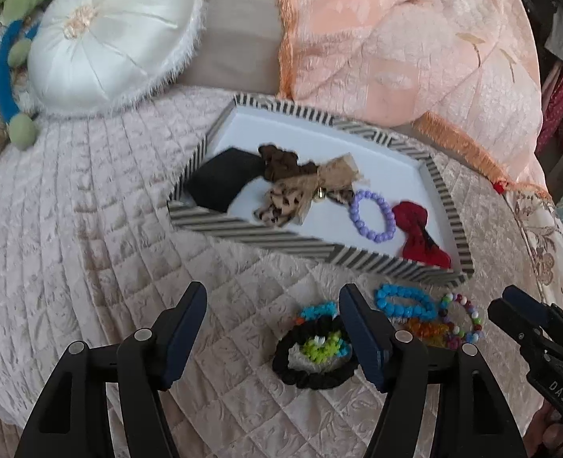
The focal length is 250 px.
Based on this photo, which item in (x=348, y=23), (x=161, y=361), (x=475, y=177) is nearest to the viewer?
(x=161, y=361)

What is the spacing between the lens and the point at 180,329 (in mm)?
77

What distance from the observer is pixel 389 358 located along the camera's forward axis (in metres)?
0.066

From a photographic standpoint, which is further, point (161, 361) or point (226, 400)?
point (226, 400)

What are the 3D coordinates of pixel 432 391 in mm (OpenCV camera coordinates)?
(145, 152, 161)

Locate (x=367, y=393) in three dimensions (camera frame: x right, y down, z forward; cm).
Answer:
(7.1, 13.2, 15.7)

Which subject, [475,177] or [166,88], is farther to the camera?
[475,177]

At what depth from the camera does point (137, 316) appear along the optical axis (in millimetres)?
159

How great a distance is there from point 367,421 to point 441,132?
0.527 metres

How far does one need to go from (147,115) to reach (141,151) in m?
0.099

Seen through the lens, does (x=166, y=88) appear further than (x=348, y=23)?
Yes

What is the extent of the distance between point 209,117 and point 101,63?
0.210m

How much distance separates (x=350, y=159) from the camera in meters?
0.267

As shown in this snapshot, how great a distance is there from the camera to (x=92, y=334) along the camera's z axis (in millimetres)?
136

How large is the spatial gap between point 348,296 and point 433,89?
1.531ft

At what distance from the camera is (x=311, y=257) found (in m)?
0.222

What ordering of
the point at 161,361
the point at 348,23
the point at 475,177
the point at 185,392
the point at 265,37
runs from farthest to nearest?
the point at 475,177 > the point at 265,37 > the point at 348,23 > the point at 185,392 > the point at 161,361

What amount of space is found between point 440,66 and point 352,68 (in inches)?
7.20

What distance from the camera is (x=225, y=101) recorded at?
0.388 meters

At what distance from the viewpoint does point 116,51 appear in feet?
0.767

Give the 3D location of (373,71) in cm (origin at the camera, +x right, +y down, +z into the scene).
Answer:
(17.7, -29.6, 37.0)

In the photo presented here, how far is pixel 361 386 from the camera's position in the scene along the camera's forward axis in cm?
16.1

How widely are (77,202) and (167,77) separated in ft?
0.798
